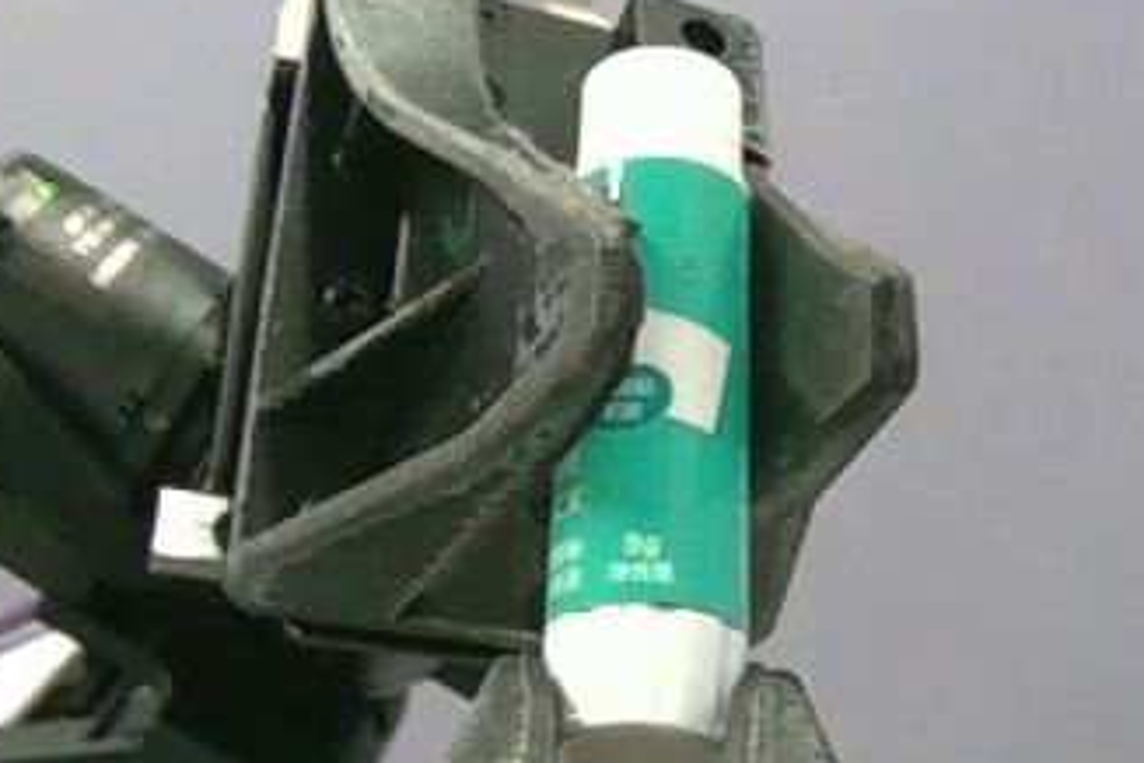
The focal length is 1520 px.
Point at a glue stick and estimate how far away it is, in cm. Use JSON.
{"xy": [645, 516], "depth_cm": 14.0}
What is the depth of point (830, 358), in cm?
14.4
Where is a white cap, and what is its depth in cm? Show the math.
Pixel: (645, 659)
Endpoints: (561, 691), (732, 691)
Apparent size = 732 - 561 = 171 px
Real size: about 1.5 cm
Distance from the camera = focal length * real size / apparent size = 1520 * 1.5 / 171 = 13.3 cm
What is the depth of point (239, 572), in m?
0.182
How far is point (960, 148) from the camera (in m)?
0.659
